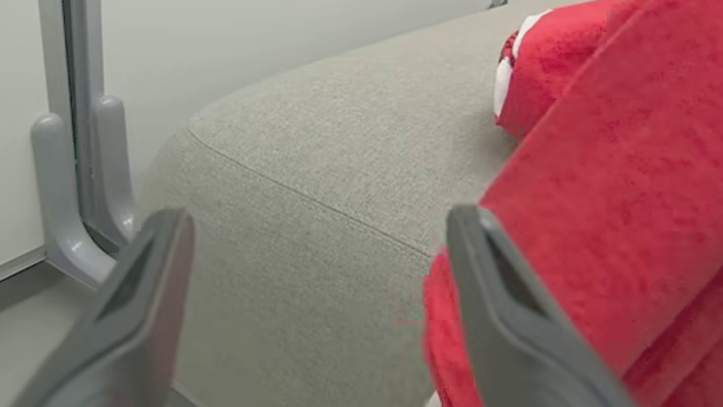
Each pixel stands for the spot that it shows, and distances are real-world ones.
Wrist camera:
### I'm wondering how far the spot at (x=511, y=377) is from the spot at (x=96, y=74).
about 75.8 cm

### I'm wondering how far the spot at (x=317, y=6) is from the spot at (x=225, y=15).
about 19.9 cm

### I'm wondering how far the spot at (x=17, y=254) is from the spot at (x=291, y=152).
about 44.9 cm

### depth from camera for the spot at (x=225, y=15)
about 87.5 cm

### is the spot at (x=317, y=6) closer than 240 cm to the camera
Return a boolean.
true

